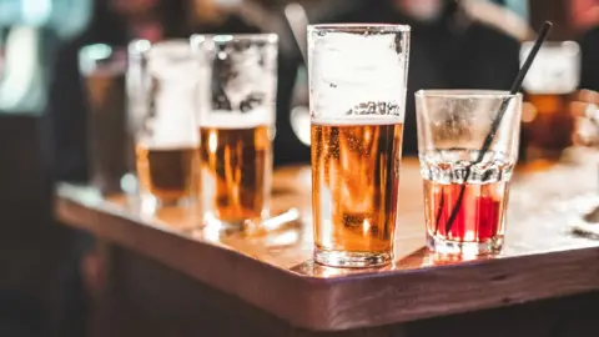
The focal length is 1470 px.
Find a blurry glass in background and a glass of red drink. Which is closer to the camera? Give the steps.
Blurry glass in background: pixel (240, 129), depth ≈ 110.7 cm
Glass of red drink: pixel (467, 166), depth ≈ 99.2 cm
Comparison: 99.2 < 110.7
Closer: glass of red drink
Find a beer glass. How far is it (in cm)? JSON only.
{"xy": [356, 137], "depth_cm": 93.8}
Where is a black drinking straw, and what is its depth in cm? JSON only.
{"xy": [494, 126], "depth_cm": 99.3}
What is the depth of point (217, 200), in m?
1.112
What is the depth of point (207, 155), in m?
1.117
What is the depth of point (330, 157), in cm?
94.7
